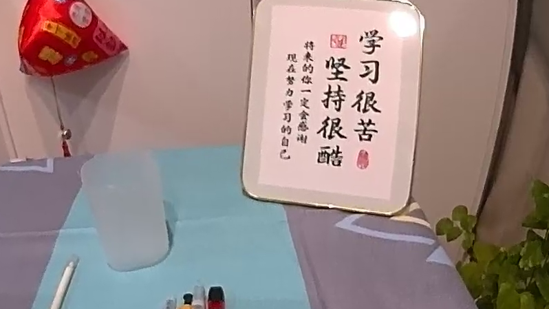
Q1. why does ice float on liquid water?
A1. Ice is less dense than liquid water because water expands as it freezes.

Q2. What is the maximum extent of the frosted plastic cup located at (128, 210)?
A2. about 113 mm

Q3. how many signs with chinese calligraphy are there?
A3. There is one sign with Chinese calligraphy.

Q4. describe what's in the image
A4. A table with a blue and purple-grey cloth holds a translucent cup, some pens and a framed sign with Chinese writing, with a red hanging ornament and a leafy plant nearby.

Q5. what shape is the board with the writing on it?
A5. Rectangle with rounded corners

